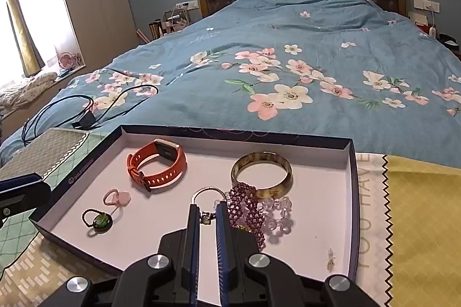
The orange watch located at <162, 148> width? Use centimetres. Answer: 6.4 centimetres, roughly.
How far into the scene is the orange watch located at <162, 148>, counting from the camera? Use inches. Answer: 11.9 inches.
